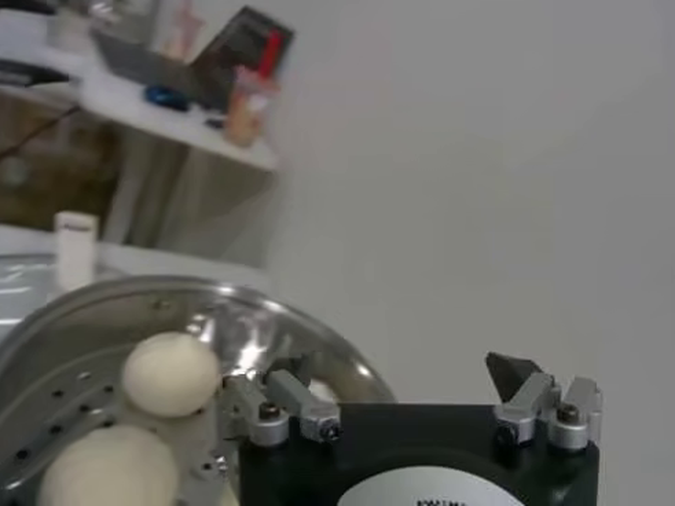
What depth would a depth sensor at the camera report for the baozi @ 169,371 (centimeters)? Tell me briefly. Close to 37.9 cm.
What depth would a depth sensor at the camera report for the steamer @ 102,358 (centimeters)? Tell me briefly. Close to 39.2 cm.
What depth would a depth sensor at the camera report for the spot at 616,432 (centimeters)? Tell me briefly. Close to 37.3 cm.
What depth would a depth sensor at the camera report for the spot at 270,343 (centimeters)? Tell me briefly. Close to 46.3 cm.
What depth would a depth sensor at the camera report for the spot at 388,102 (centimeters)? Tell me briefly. Close to 77.3 cm.
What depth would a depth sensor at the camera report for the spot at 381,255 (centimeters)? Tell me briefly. Close to 71.5 cm.
